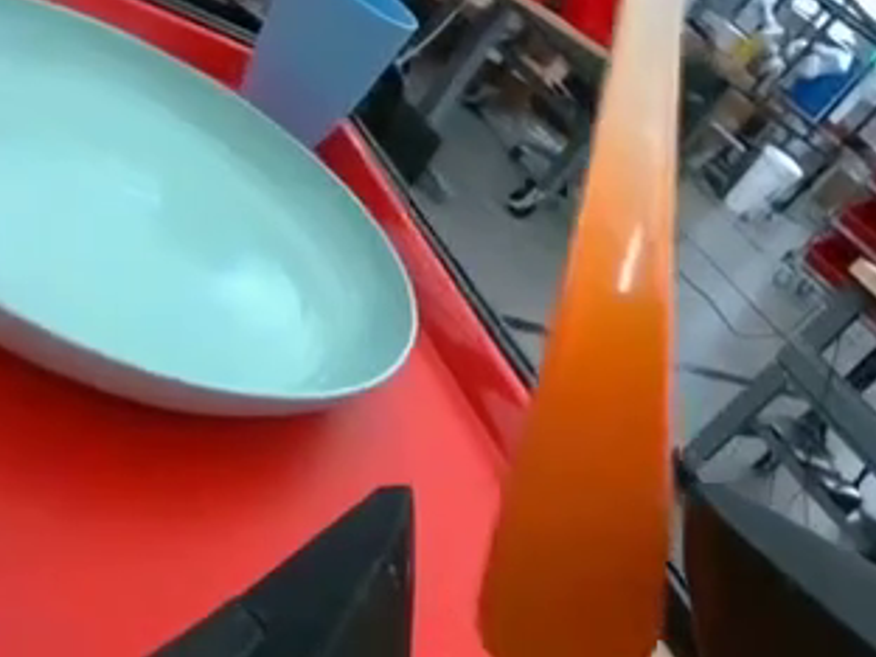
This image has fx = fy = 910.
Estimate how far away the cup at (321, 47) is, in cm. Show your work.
Physical size ≈ 6.7 cm
Endpoints: (269, 6), (368, 85)
Size in pixels = √((368 - 269)² + (85 - 6)²) = 127 px
Depth = focal length · physical size / size in pixels = 910 · 6.7 / 127 = 48.0 cm
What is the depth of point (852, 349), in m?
2.37
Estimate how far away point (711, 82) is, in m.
3.65
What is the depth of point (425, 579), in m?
0.33
